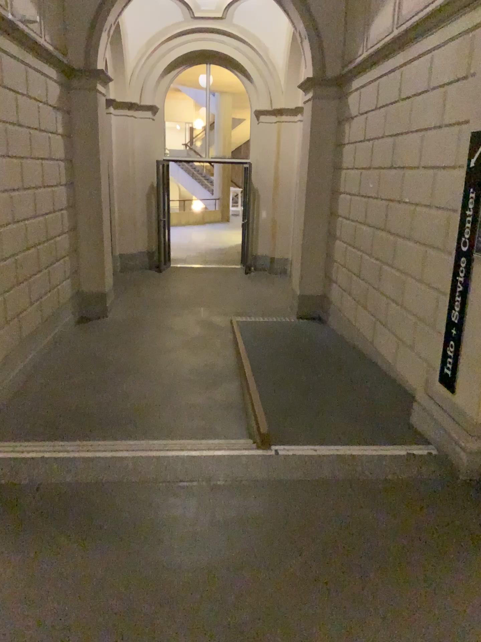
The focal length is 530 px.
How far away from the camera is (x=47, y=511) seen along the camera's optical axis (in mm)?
2510

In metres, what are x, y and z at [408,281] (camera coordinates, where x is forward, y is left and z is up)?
(4.25, -1.34, 0.26)

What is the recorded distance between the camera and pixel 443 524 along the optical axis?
8.22 feet

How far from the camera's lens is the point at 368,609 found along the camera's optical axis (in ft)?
6.59

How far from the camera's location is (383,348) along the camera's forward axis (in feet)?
15.7

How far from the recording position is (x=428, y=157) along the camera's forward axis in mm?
3945

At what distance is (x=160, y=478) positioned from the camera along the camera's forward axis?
279cm

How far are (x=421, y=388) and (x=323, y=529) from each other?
5.42 feet

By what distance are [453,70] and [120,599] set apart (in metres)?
3.65

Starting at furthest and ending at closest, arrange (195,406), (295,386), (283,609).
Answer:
1. (195,406)
2. (295,386)
3. (283,609)

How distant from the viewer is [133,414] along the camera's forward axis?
4.45 m

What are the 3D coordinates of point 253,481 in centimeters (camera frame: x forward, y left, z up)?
(280, -7, -88)

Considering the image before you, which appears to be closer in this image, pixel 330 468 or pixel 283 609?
pixel 283 609

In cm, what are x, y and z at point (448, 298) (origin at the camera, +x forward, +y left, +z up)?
(332, -130, 10)

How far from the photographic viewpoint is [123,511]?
8.28 ft

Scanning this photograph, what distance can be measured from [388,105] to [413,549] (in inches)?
154

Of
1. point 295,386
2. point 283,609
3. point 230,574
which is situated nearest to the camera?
point 283,609

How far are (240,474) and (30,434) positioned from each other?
197cm

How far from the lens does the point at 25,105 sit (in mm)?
4820

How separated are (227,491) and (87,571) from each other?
2.63ft

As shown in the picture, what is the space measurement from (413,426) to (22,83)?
4.34 meters

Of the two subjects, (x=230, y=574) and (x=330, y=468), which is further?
(x=330, y=468)

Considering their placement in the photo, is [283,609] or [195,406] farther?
[195,406]
